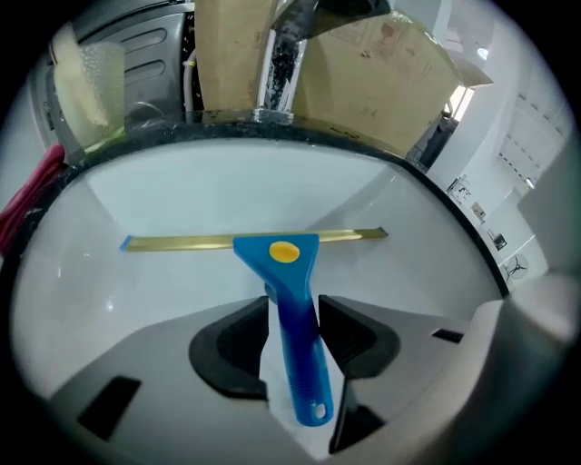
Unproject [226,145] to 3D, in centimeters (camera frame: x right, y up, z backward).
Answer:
(-5.0, 6.6, -9.1)

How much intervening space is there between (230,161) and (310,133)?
3.01 inches

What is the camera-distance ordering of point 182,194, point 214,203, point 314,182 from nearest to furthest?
point 182,194 → point 214,203 → point 314,182

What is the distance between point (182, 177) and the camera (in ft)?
0.300

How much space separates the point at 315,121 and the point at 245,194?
0.168 metres

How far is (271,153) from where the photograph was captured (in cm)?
10.8

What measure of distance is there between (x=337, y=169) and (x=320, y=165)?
0.026m

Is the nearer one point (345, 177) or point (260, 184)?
point (260, 184)

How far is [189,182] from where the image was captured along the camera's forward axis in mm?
97

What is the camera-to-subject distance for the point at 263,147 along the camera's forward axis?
10.2 cm

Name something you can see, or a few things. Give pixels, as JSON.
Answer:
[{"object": "blue plastic squeegee", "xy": [289, 281]}]

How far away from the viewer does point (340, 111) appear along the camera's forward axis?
7.27 inches

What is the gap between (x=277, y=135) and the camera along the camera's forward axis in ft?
0.339

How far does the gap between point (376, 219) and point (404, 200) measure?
56 mm

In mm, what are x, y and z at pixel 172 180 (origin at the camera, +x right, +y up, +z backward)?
(-97, 42, -88)

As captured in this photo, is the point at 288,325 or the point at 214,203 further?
the point at 214,203

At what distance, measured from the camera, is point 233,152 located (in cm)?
9.6

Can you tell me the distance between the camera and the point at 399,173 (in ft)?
0.591
